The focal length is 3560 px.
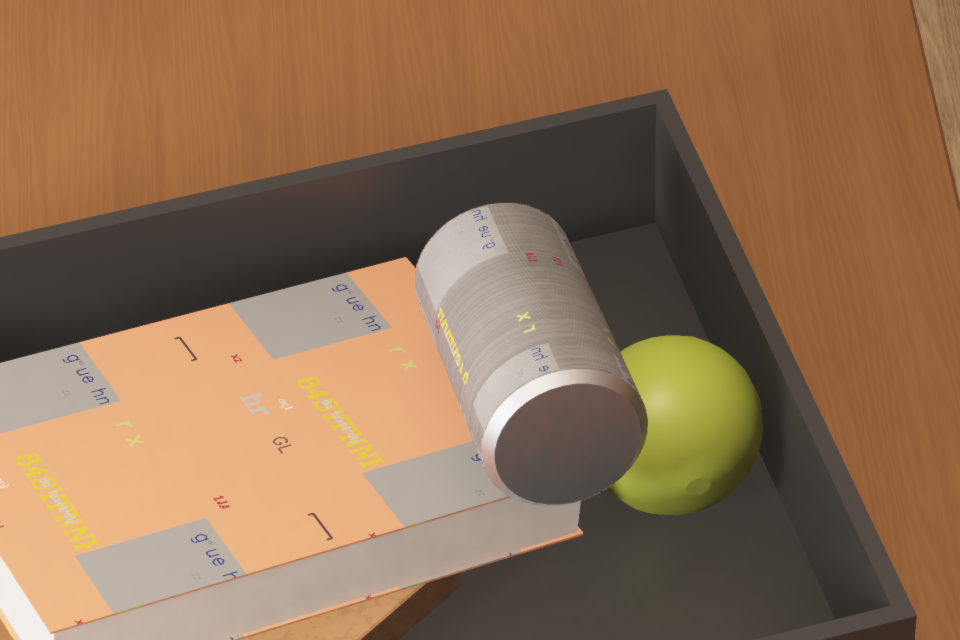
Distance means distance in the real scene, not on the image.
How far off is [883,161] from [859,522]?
0.932 feet

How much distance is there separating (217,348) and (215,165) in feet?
0.58

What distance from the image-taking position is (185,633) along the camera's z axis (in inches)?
52.94

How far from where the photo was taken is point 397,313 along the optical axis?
147.8 centimetres

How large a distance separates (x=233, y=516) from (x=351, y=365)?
0.353ft

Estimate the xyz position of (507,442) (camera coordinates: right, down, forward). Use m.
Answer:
(0.010, 0.047, 1.354)

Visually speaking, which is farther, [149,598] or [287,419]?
[287,419]

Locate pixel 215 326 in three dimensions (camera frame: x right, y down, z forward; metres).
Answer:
(-0.108, 0.003, 1.462)

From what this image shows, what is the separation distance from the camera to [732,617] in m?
1.42

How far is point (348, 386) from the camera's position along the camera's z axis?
56.55 inches

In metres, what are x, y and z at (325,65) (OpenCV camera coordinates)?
(-0.072, -0.118, 1.651)

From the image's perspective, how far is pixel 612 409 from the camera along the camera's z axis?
1357 millimetres

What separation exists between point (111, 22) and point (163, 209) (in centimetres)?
21.8

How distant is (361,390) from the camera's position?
4.707 ft

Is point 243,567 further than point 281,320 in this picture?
No

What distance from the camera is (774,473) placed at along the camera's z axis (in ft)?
4.79

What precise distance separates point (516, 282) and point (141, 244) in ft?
0.61

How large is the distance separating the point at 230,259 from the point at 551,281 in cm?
17.8

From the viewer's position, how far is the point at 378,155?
1.50 m

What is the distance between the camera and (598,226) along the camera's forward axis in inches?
61.44
